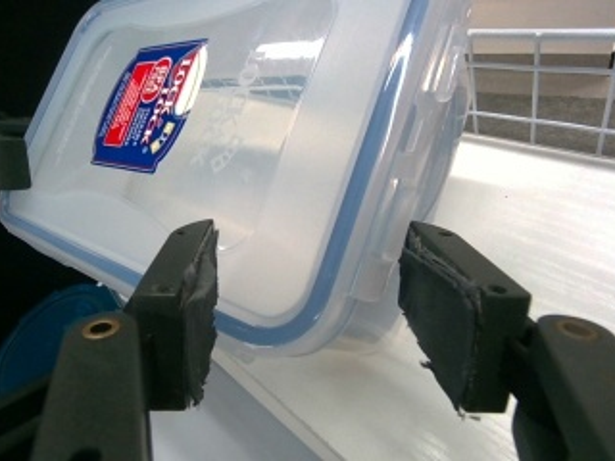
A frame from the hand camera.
1. Along the viewing direction, how far away is the spot at pixel (444, 438) in cm? Reply in plain English.
29.4 centimeters or so.
2. If you measured from the camera, would the spot at pixel (4, 436) or the spot at pixel (381, 231) be closer? Reply in plain English.
Should be the spot at pixel (4, 436).
3. At what distance from the camera does the spot at pixel (339, 363) appear in cm? Reply in plain English.
Depth: 35.3 centimeters.
4. What's the depth of the spot at pixel (175, 283) in this frame in cm? Reply in plain English.
I'd estimate 7.2 centimeters.
